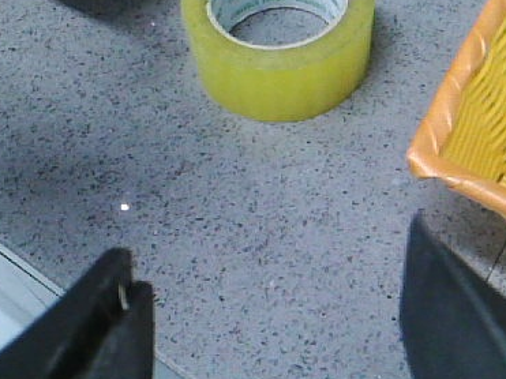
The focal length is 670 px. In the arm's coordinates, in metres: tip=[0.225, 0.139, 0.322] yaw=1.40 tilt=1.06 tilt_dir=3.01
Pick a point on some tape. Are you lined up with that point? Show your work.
Tape: at (280, 63)
Where the gripper would land, going straight down: below the picture
Gap right in the picture ≈ -0.004 m
Gap up in the picture ≈ 0.198 m
Picture right, in the arm's axes = (cos(yaw), sin(yaw)) = (cos(1.40), sin(1.40)) = (0.170, 0.985)
Picture up, in the arm's axes = (-sin(yaw), cos(yaw)) = (-0.985, 0.170)
Move = gap right × picture right + gap up × picture up = -0.004 × (0.170, 0.985) + 0.198 × (-0.985, 0.170) = (-0.196, 0.030) m
Goal = tip + move = (0.225, 0.139) + (-0.196, 0.030) = (0.029, 0.169) m
Distance to move = √((-0.196)² + 0.030²) = 0.198 m
Lined up (within 0.02 m)? 0.198 ≥ 0.02, so no
